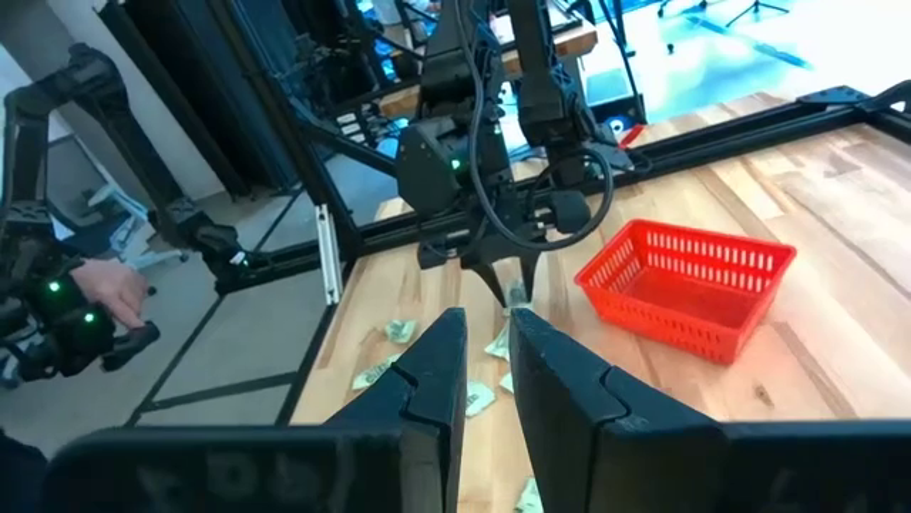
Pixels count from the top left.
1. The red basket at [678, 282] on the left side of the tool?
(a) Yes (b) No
b
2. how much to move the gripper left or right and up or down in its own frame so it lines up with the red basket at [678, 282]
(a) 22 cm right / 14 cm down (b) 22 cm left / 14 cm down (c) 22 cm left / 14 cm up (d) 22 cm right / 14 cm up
a
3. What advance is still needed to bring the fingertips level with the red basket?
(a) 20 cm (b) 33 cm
b
